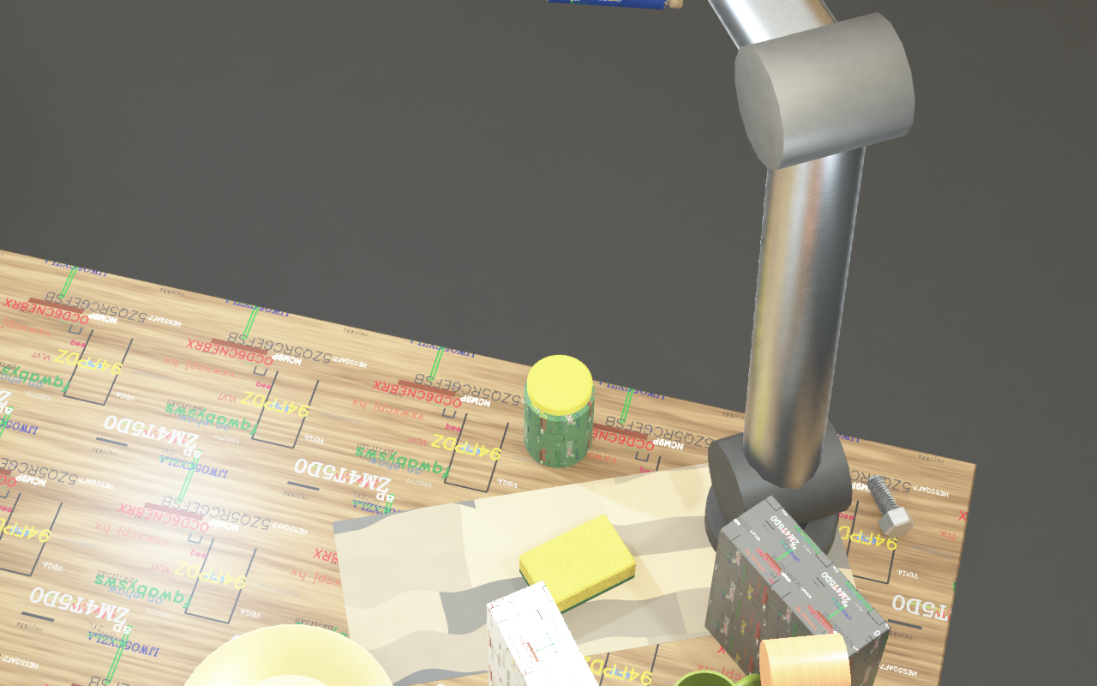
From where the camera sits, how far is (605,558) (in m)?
2.324

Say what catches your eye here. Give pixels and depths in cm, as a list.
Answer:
- box [786, 593]: 210.4 cm
- sponge [579, 563]: 232.0 cm

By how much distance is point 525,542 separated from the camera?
2.371 m

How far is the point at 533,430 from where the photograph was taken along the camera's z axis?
237.3cm

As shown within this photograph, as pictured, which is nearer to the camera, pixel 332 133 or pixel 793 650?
pixel 793 650

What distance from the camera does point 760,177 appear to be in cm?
354.8

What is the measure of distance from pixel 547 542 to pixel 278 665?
1.002 ft

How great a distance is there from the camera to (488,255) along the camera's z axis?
3457 mm

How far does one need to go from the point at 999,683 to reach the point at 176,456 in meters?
1.258

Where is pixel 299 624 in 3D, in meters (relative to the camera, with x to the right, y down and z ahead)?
(-0.256, 0.290, 2.292)

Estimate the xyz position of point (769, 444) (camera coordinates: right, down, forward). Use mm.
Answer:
(218, 100, 2196)

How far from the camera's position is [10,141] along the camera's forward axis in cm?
357.0

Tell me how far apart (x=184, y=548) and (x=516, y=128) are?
4.590ft

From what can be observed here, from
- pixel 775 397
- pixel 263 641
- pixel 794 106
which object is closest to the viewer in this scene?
pixel 794 106

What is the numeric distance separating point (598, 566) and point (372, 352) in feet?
1.255

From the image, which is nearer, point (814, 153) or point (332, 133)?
point (814, 153)

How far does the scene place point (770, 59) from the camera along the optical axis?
5.940 feet

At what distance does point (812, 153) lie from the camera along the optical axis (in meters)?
1.837
